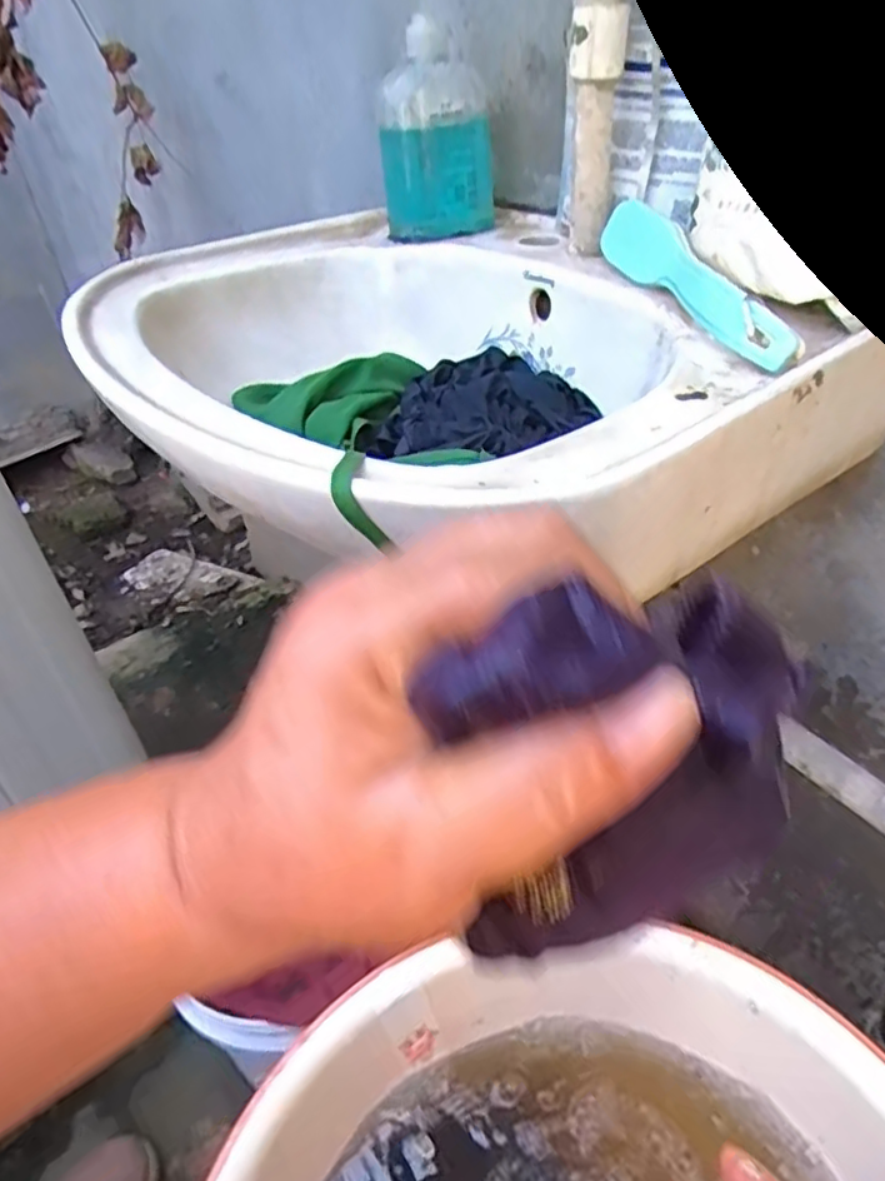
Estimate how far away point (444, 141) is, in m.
0.558
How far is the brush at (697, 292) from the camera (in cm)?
41.7
